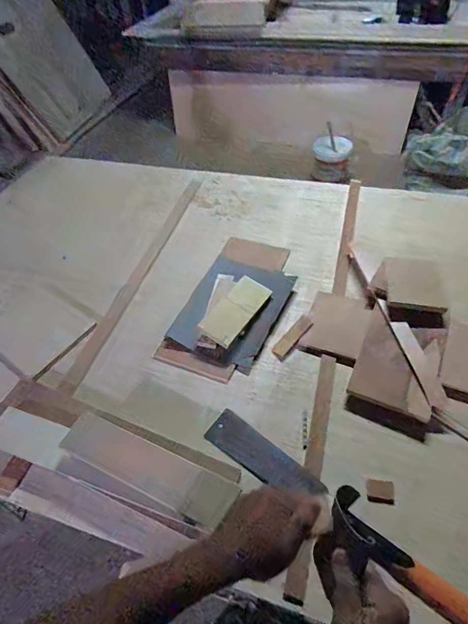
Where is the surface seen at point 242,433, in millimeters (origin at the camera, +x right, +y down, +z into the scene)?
(17, 242, 731)

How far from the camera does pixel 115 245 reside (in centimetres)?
142.1

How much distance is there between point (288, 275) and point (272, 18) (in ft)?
6.869

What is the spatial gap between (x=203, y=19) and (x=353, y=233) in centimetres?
184.0

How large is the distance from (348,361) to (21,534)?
733 millimetres

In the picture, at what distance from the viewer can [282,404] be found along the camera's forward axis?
2.592 feet

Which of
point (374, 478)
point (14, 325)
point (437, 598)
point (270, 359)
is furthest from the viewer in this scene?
point (14, 325)

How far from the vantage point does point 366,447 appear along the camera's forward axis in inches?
27.95

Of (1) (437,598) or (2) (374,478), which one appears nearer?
(1) (437,598)

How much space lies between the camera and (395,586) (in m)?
0.574

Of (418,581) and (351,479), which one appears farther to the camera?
(351,479)

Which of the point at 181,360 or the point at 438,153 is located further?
the point at 438,153

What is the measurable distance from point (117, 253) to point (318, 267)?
31.80 inches

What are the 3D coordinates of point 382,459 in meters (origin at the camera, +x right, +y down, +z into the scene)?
(0.282, 0.281, 0.696)

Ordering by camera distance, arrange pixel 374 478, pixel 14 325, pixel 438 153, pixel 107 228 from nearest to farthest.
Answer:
pixel 374 478 → pixel 14 325 → pixel 107 228 → pixel 438 153

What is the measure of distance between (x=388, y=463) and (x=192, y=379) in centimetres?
43.2

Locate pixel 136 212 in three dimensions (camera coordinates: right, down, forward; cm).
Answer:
(-38.8, -39.4, 145.0)

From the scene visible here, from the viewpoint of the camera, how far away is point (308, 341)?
2.824ft

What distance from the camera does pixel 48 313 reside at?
1.254 meters

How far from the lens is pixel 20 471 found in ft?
2.333

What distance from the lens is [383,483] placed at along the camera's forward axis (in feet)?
2.185

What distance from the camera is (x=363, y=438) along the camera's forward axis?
0.722 metres

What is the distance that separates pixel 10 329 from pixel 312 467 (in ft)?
3.342
